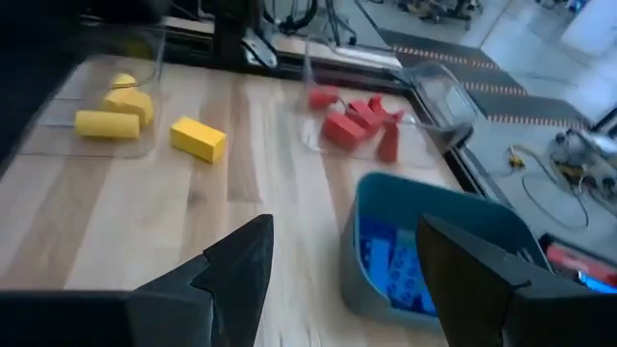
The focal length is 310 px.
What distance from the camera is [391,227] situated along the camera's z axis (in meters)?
0.362

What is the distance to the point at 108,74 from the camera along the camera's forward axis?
46.3cm

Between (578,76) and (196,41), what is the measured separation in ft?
16.789

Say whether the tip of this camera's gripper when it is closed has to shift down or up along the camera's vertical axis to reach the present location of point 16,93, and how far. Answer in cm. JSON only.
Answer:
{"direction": "up", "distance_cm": 4.8}

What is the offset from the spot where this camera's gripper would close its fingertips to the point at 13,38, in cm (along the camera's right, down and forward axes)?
(-11.8, -6.7, 0.2)

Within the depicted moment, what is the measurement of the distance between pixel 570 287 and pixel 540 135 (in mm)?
3305

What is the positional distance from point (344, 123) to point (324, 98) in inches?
3.28

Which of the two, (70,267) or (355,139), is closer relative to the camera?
(70,267)

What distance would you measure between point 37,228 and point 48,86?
0.783 feet

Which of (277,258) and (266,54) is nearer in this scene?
(277,258)

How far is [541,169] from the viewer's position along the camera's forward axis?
7.662 ft

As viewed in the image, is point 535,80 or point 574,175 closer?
point 574,175

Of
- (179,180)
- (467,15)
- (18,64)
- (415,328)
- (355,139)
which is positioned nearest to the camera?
(18,64)

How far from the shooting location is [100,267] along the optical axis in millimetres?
279

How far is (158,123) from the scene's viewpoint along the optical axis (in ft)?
1.380

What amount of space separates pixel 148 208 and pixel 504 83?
388.3 centimetres

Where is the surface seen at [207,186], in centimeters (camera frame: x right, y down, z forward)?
(-12.4, 1.3, 37.0)

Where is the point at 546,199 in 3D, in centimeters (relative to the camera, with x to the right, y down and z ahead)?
(155.7, 16.0, 207.5)

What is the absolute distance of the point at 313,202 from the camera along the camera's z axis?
0.396 m

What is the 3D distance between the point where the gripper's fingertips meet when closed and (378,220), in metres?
0.269

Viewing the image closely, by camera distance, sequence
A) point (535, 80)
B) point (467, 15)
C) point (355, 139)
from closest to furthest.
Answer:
point (355, 139), point (535, 80), point (467, 15)

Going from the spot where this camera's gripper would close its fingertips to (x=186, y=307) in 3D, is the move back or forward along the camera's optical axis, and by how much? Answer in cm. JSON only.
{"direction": "back", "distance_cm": 5.9}

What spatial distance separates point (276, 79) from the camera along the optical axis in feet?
1.884

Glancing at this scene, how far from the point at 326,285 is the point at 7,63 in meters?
0.290

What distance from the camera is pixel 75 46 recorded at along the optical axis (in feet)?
0.420

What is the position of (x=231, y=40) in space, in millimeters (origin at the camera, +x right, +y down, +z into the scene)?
(-136, -227, 525)

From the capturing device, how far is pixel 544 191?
2.137 m
